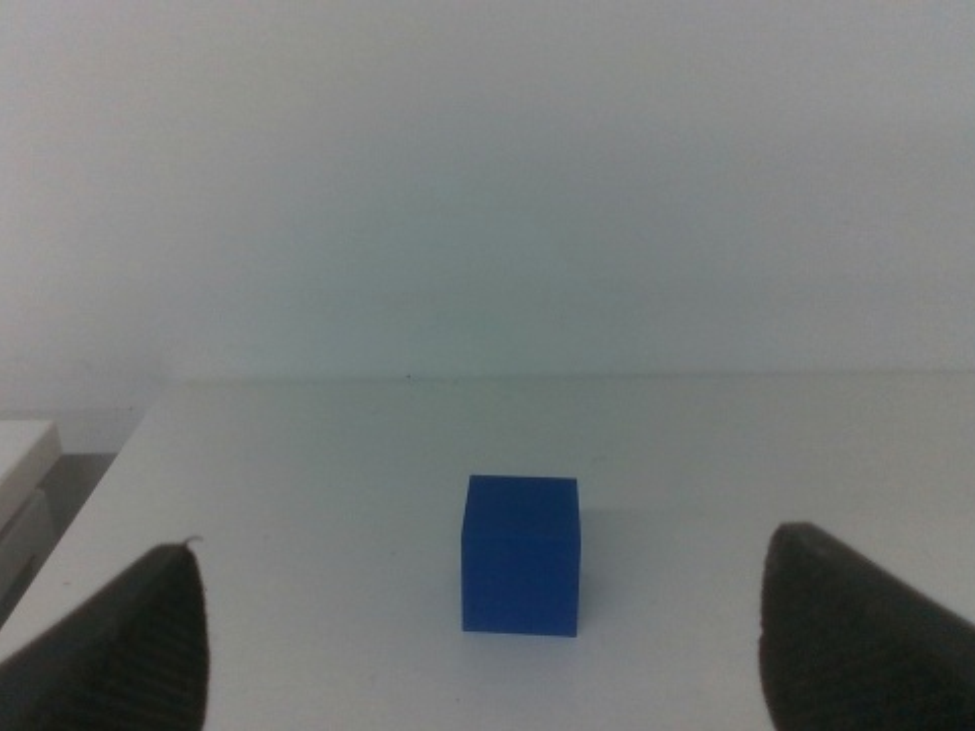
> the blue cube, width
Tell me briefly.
Measured across, the blue cube comes to 1.9 in.
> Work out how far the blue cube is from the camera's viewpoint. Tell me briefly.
Relative to the camera, the blue cube sits at a depth of 15.1 in.
